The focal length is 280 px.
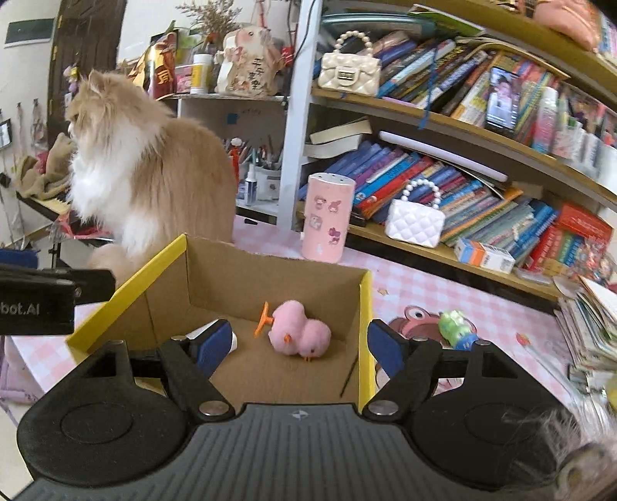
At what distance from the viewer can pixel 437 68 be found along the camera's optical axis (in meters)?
0.475

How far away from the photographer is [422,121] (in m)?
0.477

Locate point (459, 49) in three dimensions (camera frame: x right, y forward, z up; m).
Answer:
(0.355, 0.434, 0.452)

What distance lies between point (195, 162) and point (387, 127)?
1.473 feet

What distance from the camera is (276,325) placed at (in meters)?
0.343

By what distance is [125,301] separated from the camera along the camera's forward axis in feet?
0.809

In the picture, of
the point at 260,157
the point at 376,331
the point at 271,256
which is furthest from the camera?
the point at 260,157

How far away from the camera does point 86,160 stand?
318mm

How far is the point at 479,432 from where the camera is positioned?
42 mm

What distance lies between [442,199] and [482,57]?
362mm

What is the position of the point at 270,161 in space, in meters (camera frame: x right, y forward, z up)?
(-0.083, 0.858, 0.294)

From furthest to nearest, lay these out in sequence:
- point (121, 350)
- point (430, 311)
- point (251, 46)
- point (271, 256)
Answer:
point (251, 46)
point (430, 311)
point (271, 256)
point (121, 350)

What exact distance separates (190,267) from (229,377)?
0.519 feet

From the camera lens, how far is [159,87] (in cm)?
71.9

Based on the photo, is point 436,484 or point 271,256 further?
point 271,256

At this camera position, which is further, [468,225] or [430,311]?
[468,225]

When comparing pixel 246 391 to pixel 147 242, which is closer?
pixel 246 391

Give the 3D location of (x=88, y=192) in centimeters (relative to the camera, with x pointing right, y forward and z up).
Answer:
(-31.5, 34.3, 9.6)

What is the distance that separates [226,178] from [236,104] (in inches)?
25.05

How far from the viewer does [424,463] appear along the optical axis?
38 millimetres

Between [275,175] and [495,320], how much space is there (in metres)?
0.691

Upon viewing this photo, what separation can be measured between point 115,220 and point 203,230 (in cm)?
14.3

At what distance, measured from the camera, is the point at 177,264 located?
1.150ft
